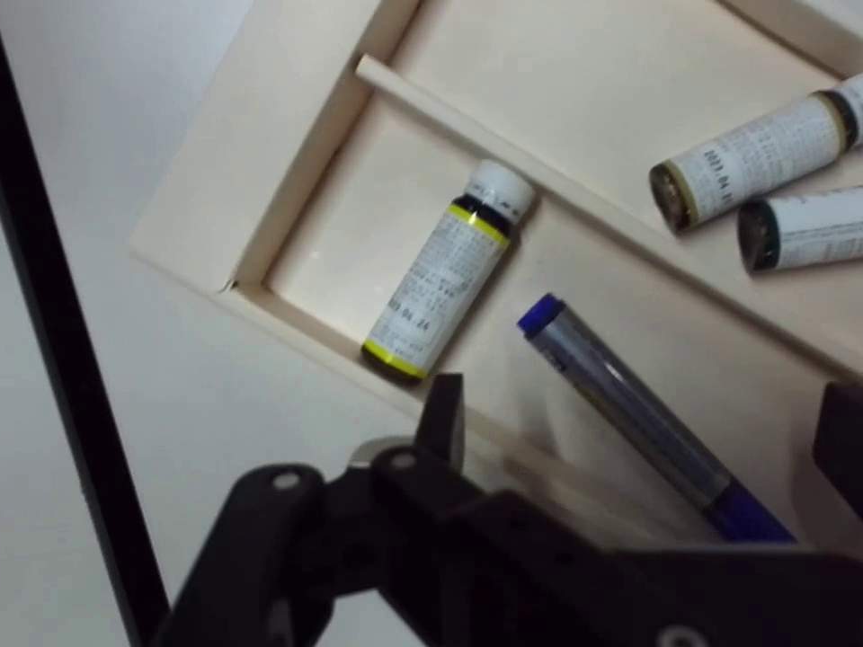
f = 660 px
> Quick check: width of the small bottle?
23 millimetres
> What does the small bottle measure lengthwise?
77 millimetres
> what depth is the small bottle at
211 millimetres
